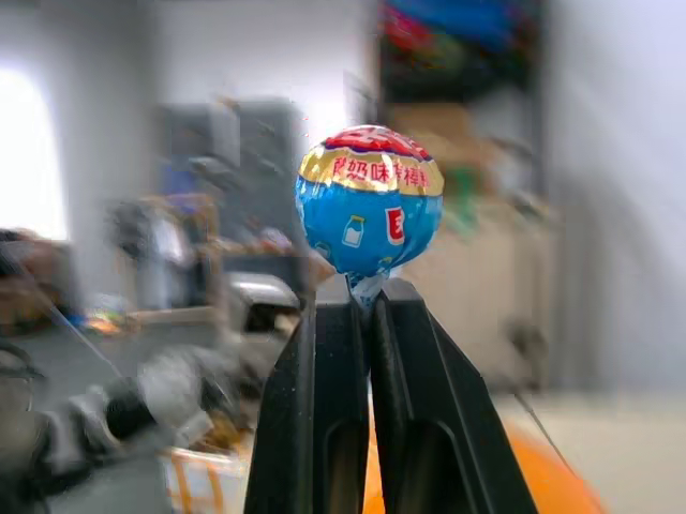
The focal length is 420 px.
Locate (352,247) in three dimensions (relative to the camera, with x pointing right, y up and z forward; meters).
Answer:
(0.003, 0.002, 0.075)

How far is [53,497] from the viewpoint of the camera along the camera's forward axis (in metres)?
0.32

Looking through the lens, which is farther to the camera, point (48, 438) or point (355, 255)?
point (48, 438)

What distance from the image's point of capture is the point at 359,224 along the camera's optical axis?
73 millimetres

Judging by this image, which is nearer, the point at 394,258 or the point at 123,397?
the point at 394,258

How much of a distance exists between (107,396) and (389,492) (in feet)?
1.19

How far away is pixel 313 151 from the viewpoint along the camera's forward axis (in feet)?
0.28

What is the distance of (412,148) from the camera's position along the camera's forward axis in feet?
0.28

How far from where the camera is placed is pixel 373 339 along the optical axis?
0.07 meters

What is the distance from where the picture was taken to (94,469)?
338 mm

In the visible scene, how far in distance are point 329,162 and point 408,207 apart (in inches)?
0.68

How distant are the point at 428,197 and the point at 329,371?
0.04m

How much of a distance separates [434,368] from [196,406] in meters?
0.33

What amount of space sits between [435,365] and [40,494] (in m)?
0.37

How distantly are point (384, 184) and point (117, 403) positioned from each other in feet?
1.19

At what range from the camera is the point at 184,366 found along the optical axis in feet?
1.16

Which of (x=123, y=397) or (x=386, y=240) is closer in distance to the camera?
(x=386, y=240)

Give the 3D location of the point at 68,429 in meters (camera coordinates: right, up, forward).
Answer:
(-0.218, -0.142, 0.338)

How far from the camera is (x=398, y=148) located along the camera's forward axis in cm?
8.0

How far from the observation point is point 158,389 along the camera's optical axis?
348mm

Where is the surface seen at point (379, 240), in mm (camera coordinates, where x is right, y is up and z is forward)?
(8, 3, 74)
